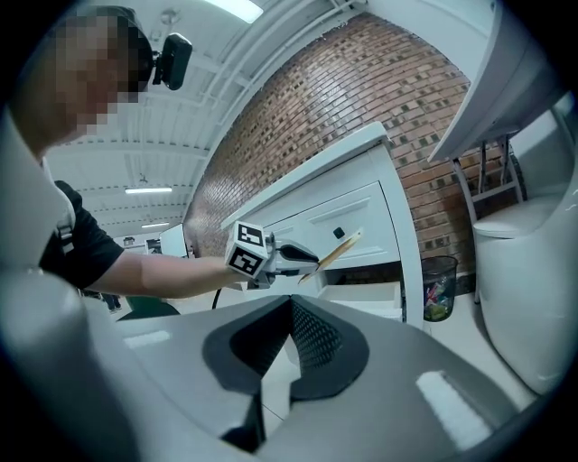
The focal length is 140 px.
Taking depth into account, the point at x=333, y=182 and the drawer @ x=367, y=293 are 36.9 cm apart.
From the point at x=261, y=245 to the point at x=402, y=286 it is 41.7 cm.
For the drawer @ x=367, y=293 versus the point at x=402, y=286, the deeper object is the drawer @ x=367, y=293.
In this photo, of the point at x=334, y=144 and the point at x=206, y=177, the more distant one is the point at x=206, y=177.
